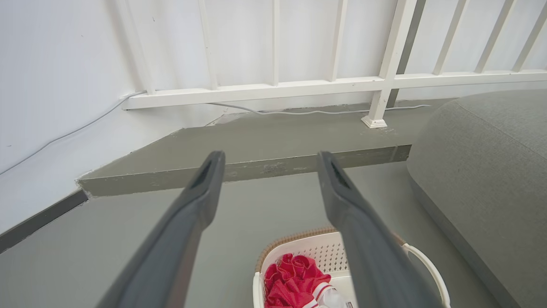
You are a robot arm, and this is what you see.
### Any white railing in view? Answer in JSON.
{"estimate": true}

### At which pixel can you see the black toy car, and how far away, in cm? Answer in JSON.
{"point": null, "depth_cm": null}

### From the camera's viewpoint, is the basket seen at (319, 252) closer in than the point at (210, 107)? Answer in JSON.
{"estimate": true}

